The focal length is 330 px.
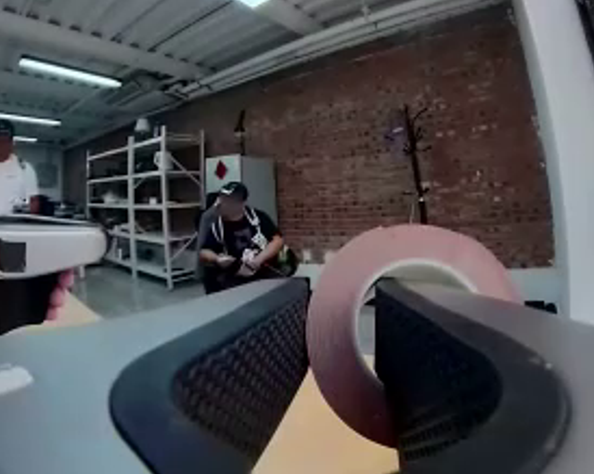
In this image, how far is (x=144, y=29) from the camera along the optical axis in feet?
9.523

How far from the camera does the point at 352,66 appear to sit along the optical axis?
2.848 meters

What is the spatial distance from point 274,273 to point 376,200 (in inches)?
45.83

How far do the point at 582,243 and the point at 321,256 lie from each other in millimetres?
2484

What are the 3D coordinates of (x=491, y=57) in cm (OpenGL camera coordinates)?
(157.9, 136.7, -206.6)

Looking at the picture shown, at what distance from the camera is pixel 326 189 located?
10.756ft

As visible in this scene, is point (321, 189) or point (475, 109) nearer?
point (475, 109)

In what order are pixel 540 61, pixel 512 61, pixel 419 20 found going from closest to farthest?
pixel 540 61 < pixel 512 61 < pixel 419 20

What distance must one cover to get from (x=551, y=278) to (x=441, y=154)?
52.88 inches

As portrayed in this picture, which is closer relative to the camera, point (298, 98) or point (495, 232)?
point (495, 232)

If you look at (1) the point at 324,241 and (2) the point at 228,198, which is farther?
(1) the point at 324,241

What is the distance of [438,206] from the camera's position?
2.625 metres

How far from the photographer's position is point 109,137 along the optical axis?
18.905 ft

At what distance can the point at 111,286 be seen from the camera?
429.7cm

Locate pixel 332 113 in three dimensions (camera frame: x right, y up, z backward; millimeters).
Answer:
(345, 1211, -3076)

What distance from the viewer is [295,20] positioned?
262.6 cm

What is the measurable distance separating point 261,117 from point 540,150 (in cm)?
293.2

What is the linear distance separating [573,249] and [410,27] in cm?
235.0

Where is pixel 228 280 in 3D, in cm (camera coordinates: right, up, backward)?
(-50.8, -33.3, -256.4)

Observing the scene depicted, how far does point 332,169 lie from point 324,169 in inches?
4.17

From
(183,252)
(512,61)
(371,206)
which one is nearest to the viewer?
(512,61)

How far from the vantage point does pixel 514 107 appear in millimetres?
2064

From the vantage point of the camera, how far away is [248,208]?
8.451 feet
